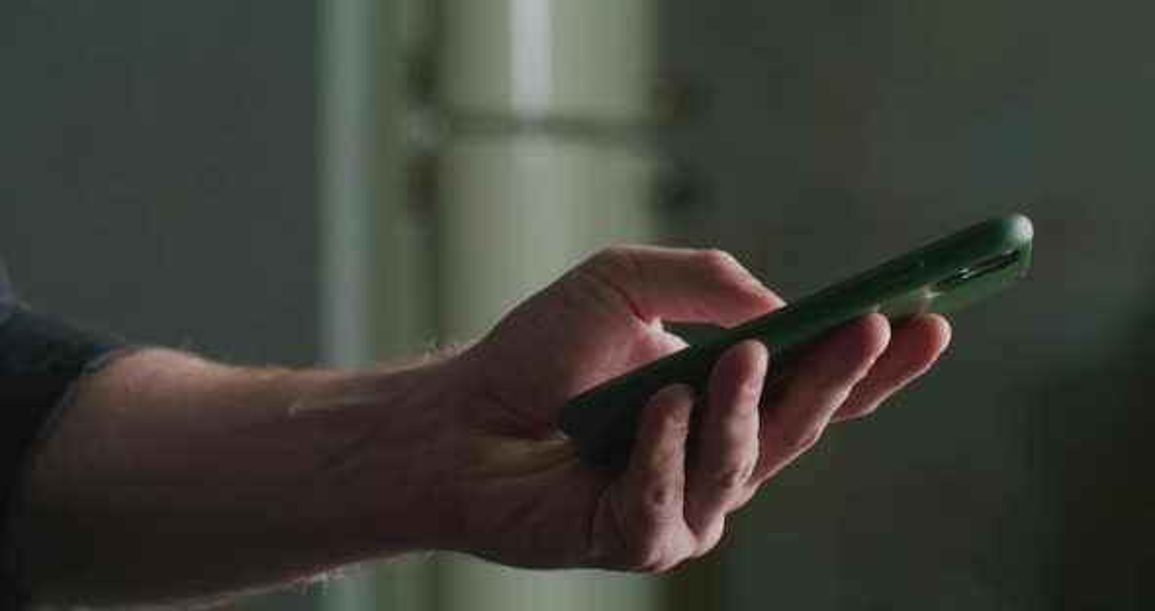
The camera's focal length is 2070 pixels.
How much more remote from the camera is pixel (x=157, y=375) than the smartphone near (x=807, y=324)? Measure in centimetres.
Depth difference is 20.2 cm.
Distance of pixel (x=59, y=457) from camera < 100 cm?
Yes.
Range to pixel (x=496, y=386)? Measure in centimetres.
Estimated at 71.6 cm.
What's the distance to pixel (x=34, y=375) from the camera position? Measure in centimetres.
Looks like 77.0 cm.
